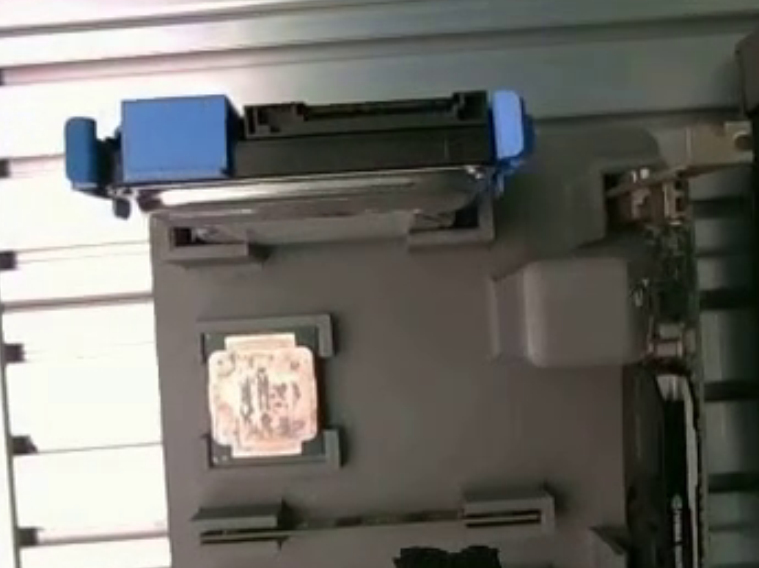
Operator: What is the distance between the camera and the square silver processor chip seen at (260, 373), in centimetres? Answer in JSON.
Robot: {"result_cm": 34.9}
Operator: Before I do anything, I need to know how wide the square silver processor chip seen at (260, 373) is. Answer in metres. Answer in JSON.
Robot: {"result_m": 0.043}
